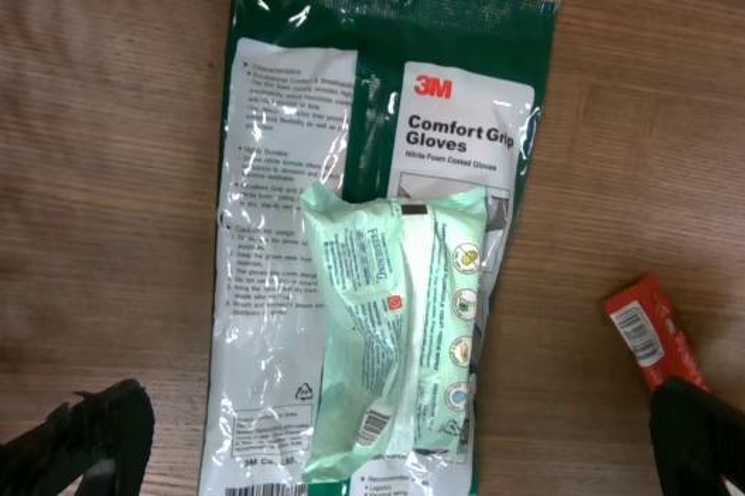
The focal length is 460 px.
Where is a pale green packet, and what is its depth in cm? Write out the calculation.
Pixel: (397, 243)
Edge pixels: (393, 198), (393, 452)
Span in pixels = 452 − 198 = 254 px
True span ≈ 10.9 cm
Depth = focal length × true span / span in pixels = 460 × 10.9 / 254 = 19.7 cm
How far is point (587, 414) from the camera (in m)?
0.24
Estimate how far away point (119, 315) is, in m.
0.21
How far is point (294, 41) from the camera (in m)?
0.19
